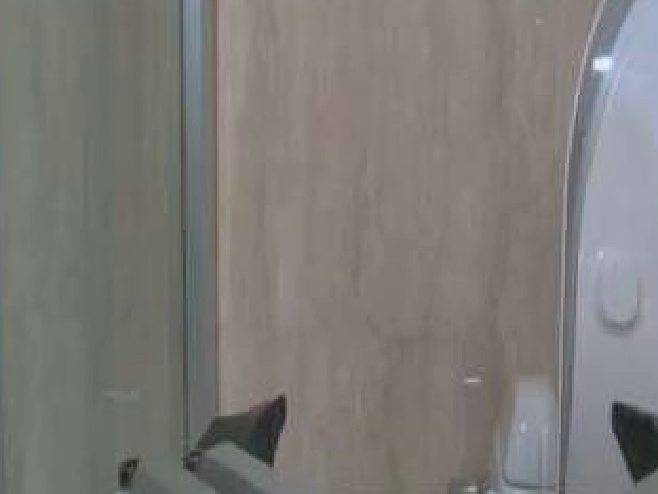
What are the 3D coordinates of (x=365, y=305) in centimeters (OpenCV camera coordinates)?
(4.3, 4.9, 77.6)

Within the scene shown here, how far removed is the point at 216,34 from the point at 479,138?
31.4cm

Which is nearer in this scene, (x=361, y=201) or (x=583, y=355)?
(x=583, y=355)

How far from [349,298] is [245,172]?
0.160m

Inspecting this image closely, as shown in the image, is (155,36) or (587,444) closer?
(587,444)

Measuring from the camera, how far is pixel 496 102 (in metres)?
0.746

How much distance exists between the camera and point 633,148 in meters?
0.507

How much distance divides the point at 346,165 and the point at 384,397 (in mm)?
201

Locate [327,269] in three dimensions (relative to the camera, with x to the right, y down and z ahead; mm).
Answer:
(0, 18, 783)

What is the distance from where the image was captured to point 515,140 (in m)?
0.742

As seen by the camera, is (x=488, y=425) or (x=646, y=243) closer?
(x=646, y=243)

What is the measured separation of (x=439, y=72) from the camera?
29.85 inches

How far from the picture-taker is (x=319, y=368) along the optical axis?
78.6 centimetres

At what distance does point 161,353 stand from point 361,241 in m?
0.229

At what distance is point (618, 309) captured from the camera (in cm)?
48.7

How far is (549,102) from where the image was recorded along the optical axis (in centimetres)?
73.5

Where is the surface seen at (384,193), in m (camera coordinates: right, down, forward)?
(0.064, -0.046, 0.771)

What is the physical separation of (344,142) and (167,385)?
0.274 m

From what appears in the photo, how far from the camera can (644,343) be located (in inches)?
19.00

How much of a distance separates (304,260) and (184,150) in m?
0.158

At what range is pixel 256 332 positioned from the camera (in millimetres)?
799
